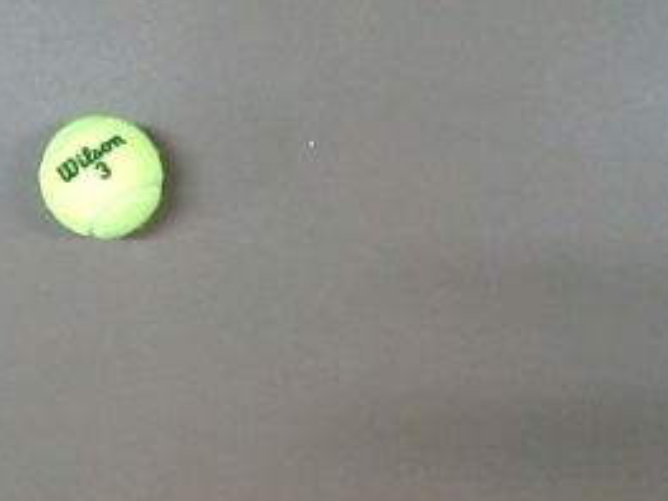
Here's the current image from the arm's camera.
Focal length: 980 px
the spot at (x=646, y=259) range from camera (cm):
61.3
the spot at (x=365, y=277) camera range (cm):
60.1
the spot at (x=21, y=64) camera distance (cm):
57.6
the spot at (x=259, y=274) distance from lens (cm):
59.6
